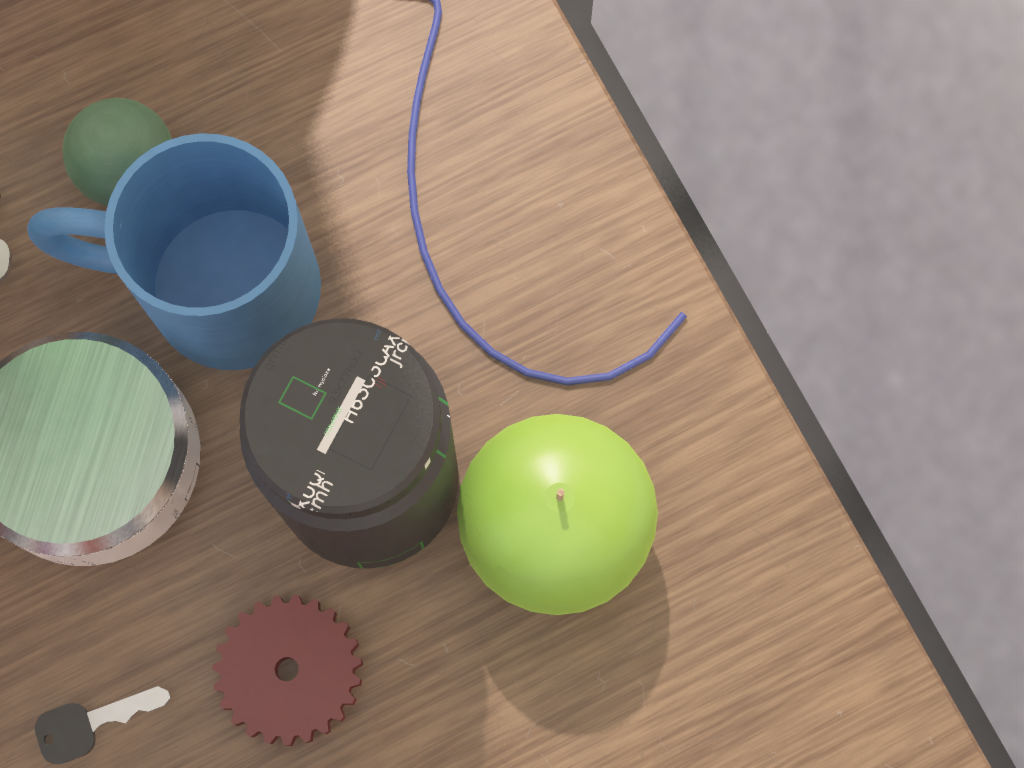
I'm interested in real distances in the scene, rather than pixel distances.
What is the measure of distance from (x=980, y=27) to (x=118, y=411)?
0.509 metres

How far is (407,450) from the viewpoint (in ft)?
1.720

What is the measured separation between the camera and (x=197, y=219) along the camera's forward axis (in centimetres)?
66.1

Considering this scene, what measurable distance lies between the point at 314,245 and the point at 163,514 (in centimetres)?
12.6

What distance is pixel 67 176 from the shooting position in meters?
0.670

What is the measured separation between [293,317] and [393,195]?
7.4 cm

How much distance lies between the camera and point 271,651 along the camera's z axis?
2.017 ft

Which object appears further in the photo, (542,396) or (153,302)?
(542,396)

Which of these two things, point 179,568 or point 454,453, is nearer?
point 454,453

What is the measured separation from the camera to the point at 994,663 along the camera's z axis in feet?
4.402

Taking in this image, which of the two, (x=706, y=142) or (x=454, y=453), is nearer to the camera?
(x=454, y=453)

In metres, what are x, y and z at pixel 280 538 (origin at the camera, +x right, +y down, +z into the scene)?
(-0.089, 0.059, 0.634)

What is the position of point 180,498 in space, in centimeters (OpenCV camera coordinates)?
(-12.5, 4.3, 62.0)

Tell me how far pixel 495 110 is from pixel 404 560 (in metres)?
0.188

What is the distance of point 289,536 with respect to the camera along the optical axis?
0.634m

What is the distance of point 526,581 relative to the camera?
57.6 cm

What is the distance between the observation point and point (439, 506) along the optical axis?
1.929 ft
